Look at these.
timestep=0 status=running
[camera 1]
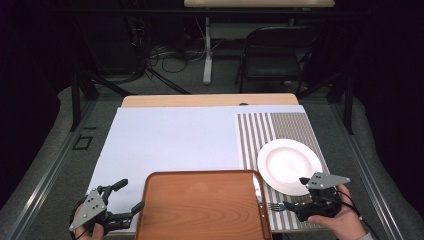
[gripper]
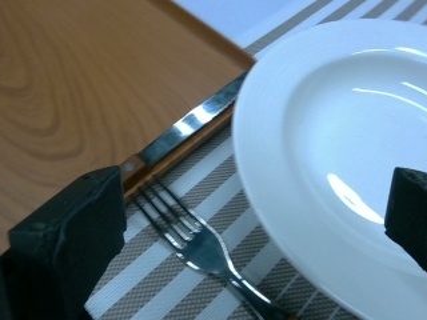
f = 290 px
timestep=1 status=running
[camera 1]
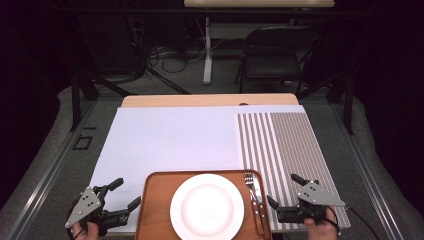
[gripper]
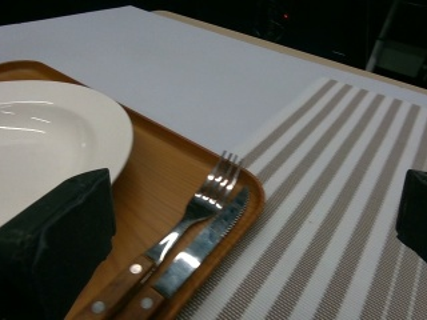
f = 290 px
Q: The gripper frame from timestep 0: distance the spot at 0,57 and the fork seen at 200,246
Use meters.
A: 0.223
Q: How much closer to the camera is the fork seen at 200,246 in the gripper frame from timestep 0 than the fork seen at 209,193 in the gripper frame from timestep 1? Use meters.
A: 0.064
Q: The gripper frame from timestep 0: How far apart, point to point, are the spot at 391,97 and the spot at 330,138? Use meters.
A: 0.061
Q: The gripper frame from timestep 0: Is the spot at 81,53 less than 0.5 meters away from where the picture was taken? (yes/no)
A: yes
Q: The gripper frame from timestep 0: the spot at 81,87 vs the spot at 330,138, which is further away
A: spot at 81,87
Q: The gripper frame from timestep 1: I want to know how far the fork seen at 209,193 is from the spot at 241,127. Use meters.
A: 0.111
